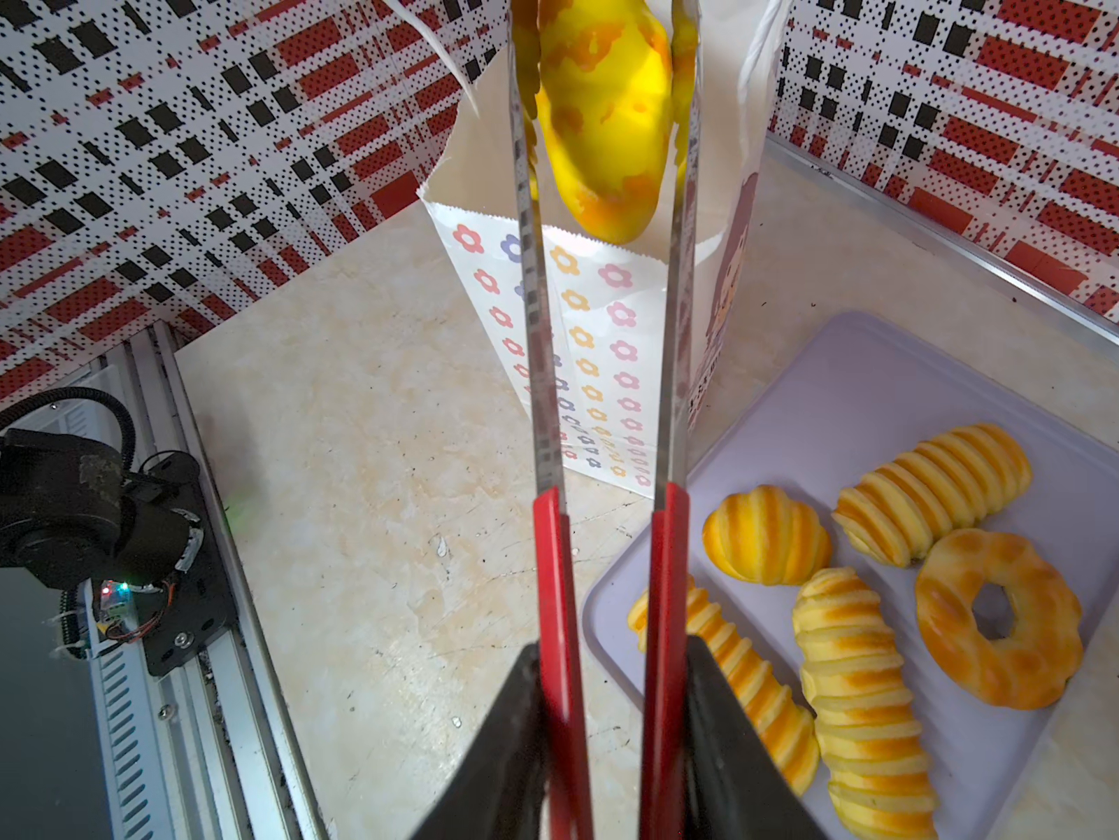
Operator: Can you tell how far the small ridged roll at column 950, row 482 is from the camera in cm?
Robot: Approximately 33.8cm.
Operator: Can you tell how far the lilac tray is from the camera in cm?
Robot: Approximately 42.0cm.
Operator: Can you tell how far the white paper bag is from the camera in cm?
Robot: Approximately 18.9cm.
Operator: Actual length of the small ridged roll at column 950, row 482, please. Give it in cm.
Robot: Approximately 14.2cm.
